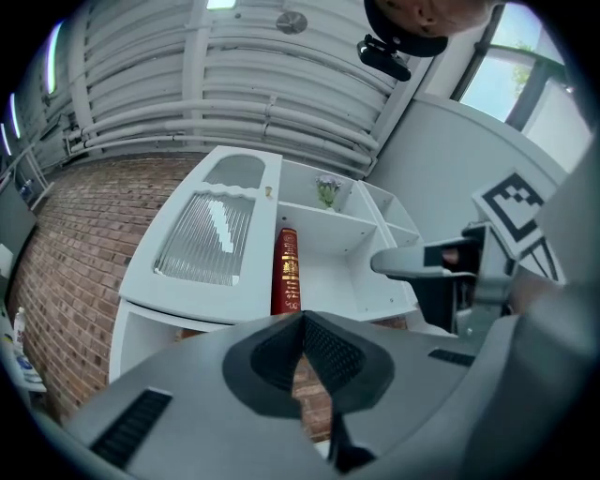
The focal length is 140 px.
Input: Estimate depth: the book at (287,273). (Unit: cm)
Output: Around 36.3 centimeters.
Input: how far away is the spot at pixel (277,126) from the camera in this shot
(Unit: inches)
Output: Estimated at 40.2 inches.
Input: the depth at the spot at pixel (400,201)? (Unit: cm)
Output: I'd say 104.2 centimeters.
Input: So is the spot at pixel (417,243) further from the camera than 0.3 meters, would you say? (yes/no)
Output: Yes.
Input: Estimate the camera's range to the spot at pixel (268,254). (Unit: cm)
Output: 28.3 centimeters, roughly.
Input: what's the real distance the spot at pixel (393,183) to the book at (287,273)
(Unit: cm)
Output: It comes to 132.8 centimeters.
